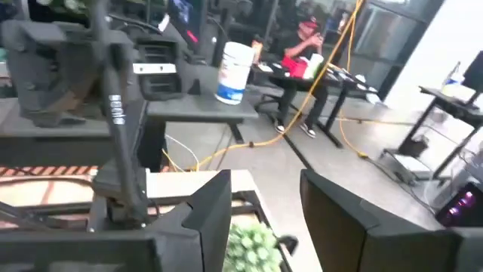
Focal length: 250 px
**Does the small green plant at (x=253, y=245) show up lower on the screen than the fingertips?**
Yes.

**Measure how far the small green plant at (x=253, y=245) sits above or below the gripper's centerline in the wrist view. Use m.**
You need 0.319 m down.

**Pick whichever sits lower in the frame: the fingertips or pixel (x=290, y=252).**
Pixel (x=290, y=252) is lower in the frame.

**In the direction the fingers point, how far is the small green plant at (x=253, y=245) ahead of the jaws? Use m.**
Around 0.282 m forward.

